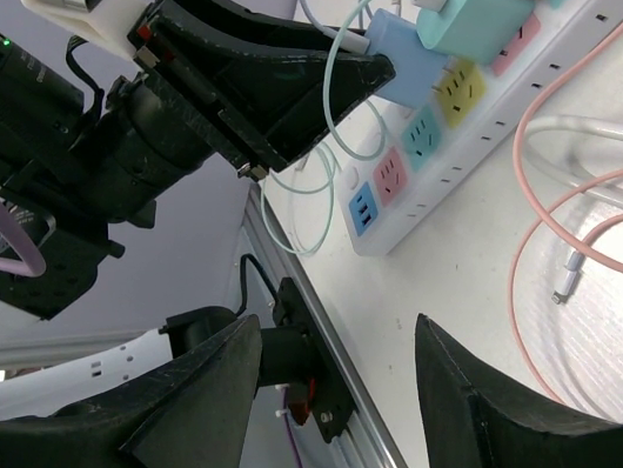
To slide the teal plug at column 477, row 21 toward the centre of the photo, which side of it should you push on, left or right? Right.
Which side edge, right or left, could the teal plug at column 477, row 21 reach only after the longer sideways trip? Left.
